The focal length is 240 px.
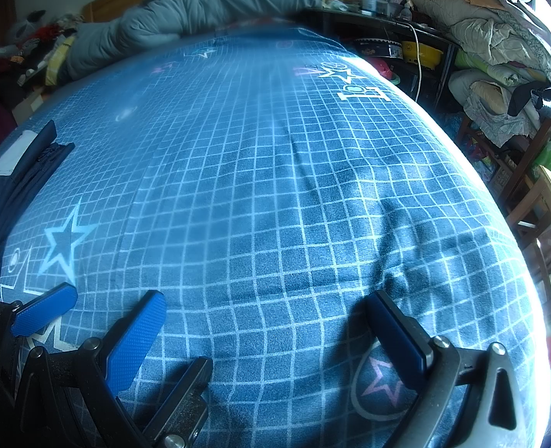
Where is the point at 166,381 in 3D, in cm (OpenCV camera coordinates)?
(-4.9, 7.4, 8.6)

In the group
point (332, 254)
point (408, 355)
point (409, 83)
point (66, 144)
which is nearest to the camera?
point (408, 355)

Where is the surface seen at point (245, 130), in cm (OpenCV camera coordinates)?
(-2.6, -8.5, 20.6)

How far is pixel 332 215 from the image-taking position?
13.4cm

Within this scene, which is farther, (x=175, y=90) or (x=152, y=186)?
(x=175, y=90)

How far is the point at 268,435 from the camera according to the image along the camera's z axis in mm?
70

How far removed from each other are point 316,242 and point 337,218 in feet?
0.065

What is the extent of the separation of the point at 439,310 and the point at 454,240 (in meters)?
0.044

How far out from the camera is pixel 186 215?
14.9cm

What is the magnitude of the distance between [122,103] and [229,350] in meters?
0.461

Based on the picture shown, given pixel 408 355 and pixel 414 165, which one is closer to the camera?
pixel 408 355

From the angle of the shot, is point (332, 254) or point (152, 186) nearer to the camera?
point (332, 254)

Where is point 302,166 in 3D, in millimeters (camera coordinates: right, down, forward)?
(19, -40, 164)

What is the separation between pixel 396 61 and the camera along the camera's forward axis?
0.692 m

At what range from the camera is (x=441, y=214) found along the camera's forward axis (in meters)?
0.124

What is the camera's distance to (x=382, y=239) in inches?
4.78

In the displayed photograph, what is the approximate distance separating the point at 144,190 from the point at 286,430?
18.7 cm

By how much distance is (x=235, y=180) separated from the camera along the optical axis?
16.3cm

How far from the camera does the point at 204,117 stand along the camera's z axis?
0.235 metres

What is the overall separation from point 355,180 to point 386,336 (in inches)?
3.83

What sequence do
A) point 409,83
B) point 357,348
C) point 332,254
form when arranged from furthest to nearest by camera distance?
point 409,83, point 332,254, point 357,348

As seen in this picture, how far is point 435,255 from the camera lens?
0.357 feet
